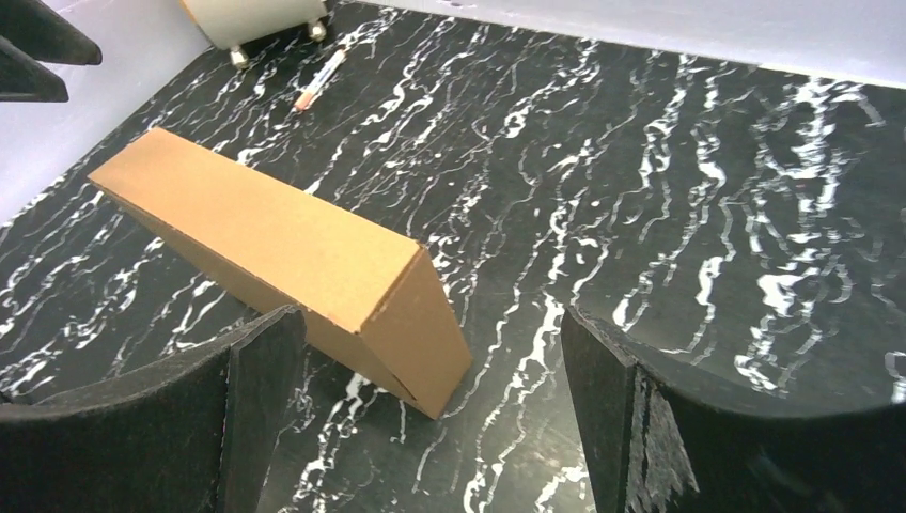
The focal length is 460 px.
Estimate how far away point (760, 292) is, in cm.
39.0
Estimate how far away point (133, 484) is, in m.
0.07
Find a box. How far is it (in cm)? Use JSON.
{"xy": [291, 251], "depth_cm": 26.2}
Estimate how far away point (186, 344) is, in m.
0.46
